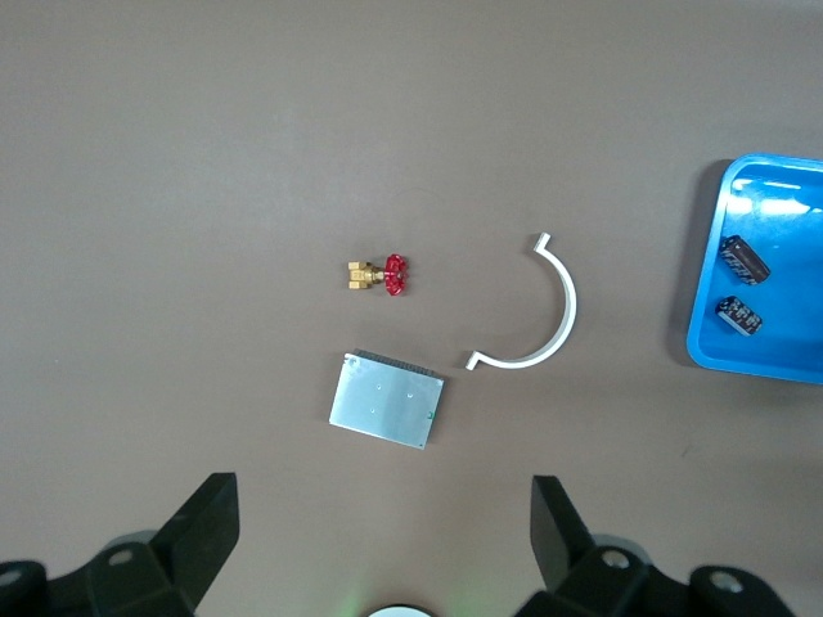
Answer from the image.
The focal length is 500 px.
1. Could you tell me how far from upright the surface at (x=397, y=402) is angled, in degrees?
89°.
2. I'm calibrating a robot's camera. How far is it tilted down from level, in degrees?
82°.
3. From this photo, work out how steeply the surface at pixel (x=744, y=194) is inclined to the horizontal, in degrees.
1°.
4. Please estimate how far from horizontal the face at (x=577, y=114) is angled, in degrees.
0°.
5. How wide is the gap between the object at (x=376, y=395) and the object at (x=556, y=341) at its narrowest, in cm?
3.6 cm.
